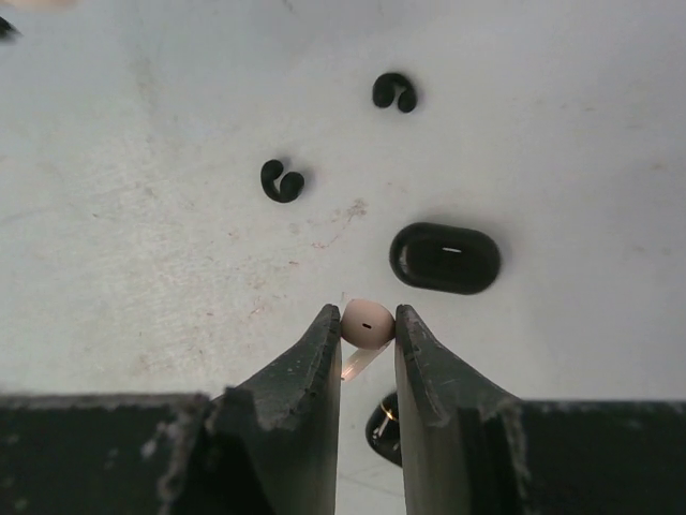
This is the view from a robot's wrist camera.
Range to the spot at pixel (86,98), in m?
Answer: 0.276 m
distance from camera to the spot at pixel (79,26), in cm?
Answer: 26.9 cm
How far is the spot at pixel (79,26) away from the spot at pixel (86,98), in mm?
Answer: 39 mm
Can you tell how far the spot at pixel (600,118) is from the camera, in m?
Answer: 0.270 m
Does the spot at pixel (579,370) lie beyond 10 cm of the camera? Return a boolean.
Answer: true
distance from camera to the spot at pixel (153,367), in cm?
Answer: 30.4 cm
